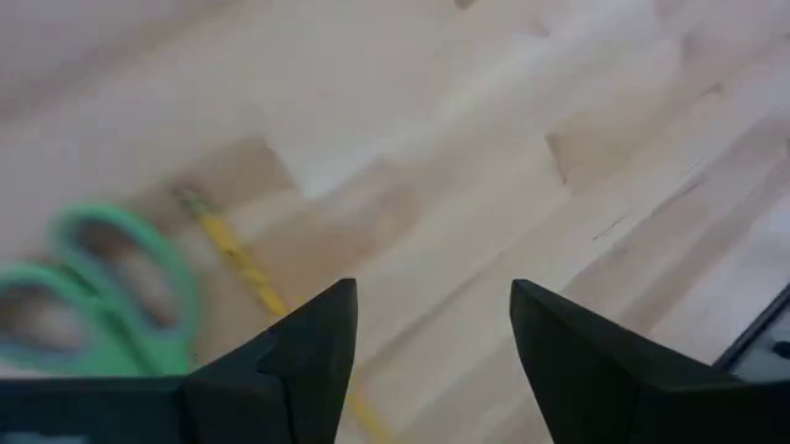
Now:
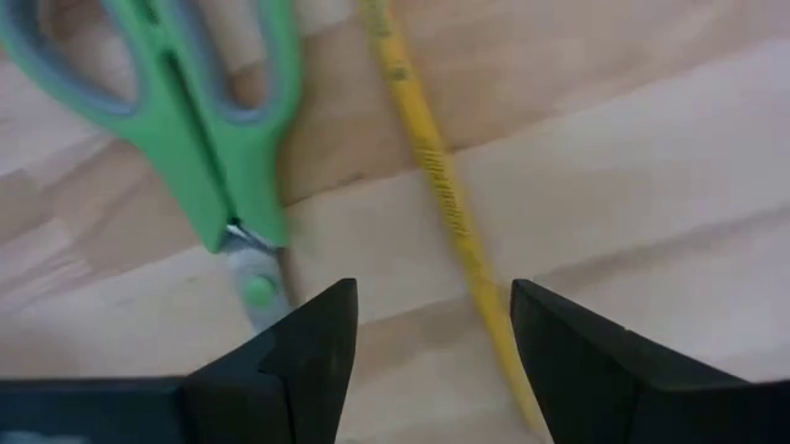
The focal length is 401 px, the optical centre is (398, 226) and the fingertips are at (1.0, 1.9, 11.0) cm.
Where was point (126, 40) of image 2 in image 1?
[73, 311]
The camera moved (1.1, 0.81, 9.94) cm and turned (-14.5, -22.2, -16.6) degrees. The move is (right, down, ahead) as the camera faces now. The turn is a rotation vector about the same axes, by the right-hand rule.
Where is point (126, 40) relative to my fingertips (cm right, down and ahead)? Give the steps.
In image 1: (73, 311)
Lens distortion: small
Without the rotation = (73, 311) rotated by (14.5, 22.2, 16.6) degrees = (280, 144)
Disparity in x = 280 − 126 = 154 px
Pixels from centre = 280 − 398 = -118 px
Depth = (focal length × move right − pixels from centre × move ahead) / disparity = (401 × 1.1 − (-118) × 9.94) / 154 = (441.1 − (-1172.92)) / 154 = 1614.02 / 154 = 10.5 cm
Right of the camera = (x − centre x) × depth / focal length = (126 − 398) × 10.5 / 401 = -7.1 cm
Down from the camera = (y − centre y) × depth / focal length = (40 − 226) × 10.5 / 401 = -4.9 cm
From the fingertips = (right, down, depth) − fingertips = (-7.1, -4.9, 10.5) − (1.0, 1.9, 11.0) = (-8.1, -6.8, -0.5) cm
Between the fingers? no
